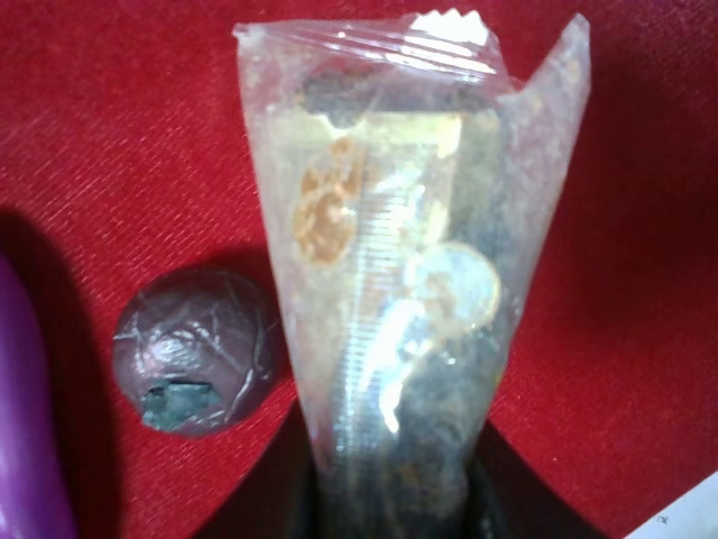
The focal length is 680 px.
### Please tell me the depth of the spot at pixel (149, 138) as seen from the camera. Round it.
From where the picture was taken, the spot at pixel (149, 138) is about 26 cm away.

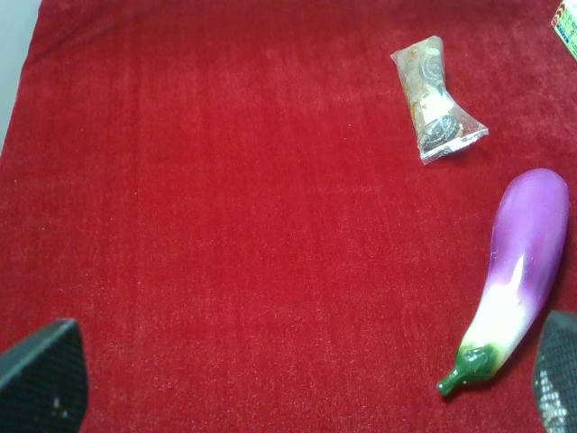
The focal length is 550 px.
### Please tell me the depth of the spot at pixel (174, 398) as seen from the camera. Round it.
From where the picture was taken, the spot at pixel (174, 398) is about 36 cm away.

